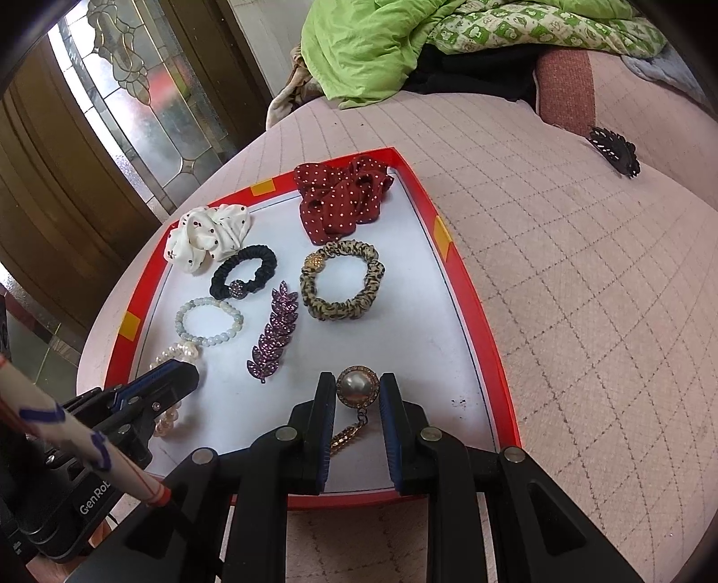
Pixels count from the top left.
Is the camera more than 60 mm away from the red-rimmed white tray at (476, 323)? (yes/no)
Yes.
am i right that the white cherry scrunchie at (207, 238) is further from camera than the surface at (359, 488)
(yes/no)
Yes.
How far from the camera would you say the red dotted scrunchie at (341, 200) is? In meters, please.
Around 0.183 m.
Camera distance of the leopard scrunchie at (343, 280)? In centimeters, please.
Around 17.4 cm.
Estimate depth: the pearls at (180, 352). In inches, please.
Around 6.8 in.
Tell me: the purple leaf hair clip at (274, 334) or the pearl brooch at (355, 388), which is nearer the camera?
The pearl brooch.
